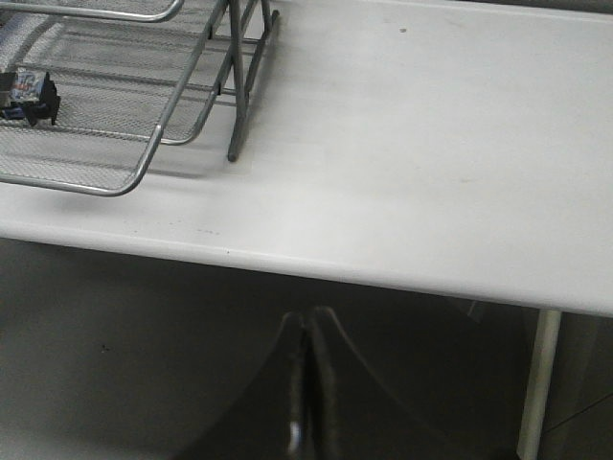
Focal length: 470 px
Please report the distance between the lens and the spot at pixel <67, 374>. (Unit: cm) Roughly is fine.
102 cm

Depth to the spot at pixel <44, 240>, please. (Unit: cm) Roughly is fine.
44 cm

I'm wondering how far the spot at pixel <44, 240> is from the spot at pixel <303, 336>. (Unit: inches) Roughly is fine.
17 in

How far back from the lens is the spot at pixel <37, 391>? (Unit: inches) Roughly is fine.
39 in

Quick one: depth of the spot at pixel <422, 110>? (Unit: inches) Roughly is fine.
22 in

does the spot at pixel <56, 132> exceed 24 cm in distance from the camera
yep

